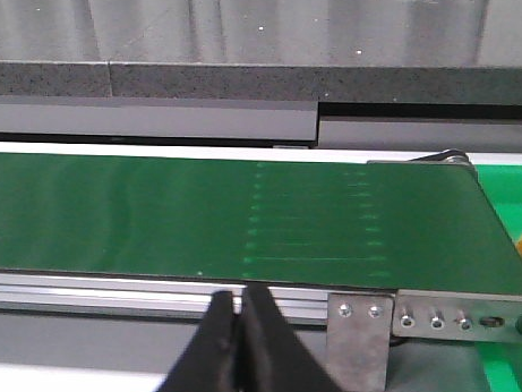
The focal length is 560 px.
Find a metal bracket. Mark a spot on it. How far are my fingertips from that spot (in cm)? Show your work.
Where the fingertips would meet: at (249, 331), depth ≈ 11.7 cm
Metal bracket: at (358, 316), depth ≈ 29.6 cm
Ahead = object depth − fingertip depth = 29.6 − 11.7 = 17.9 cm
Right of the fingertips ≈ 6.2 cm
Down from the fingertips ≈ 4.1 cm
Straight-line distance = √(ahead² + right² + down²) = √(17.9² + 6.2² + 4.1²) = 19.4 cm
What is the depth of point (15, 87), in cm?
60.8
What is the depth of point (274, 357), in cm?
8.5
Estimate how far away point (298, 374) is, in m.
0.080
